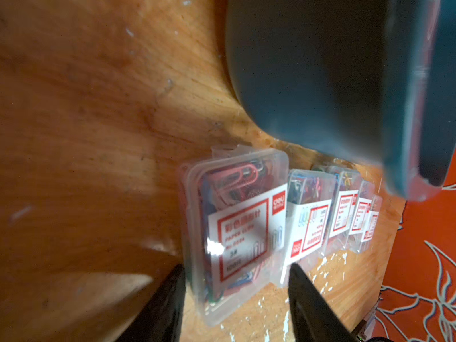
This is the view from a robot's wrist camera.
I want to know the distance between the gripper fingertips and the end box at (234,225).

29 millimeters

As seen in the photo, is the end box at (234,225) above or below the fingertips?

above

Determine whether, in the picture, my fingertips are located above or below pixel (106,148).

below

